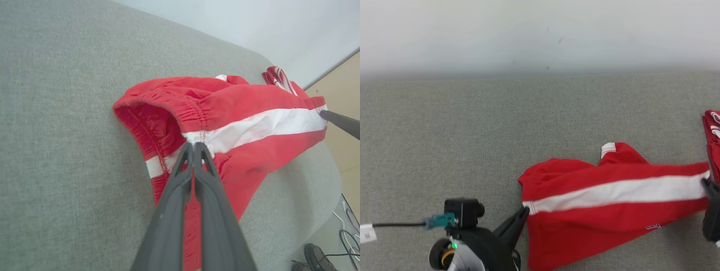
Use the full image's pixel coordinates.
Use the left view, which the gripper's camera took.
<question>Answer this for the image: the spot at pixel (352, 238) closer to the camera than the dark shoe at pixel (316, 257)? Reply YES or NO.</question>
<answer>NO.</answer>
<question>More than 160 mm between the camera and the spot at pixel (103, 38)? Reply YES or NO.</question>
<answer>YES.</answer>
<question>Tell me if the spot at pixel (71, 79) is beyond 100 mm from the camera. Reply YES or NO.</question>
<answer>YES.</answer>
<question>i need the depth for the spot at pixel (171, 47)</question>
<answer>336 mm.</answer>
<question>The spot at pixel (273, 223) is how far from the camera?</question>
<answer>261 mm.</answer>
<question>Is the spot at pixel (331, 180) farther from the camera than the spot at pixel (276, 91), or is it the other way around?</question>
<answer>The spot at pixel (331, 180).</answer>
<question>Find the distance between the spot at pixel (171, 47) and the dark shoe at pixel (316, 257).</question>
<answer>970 mm.</answer>
